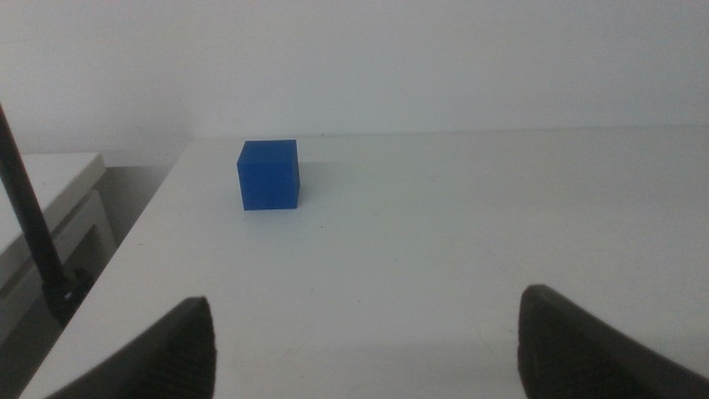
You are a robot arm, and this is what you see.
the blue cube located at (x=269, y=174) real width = 5.6 cm
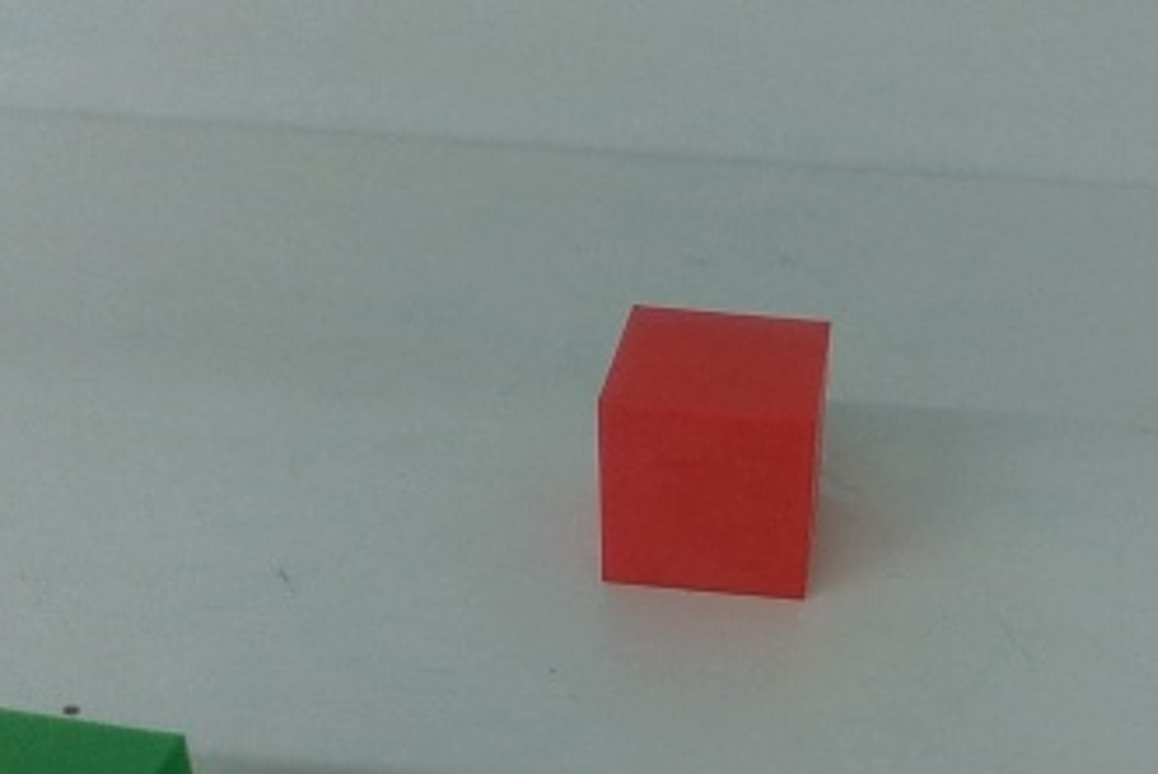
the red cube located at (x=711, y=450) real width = 5.1 cm
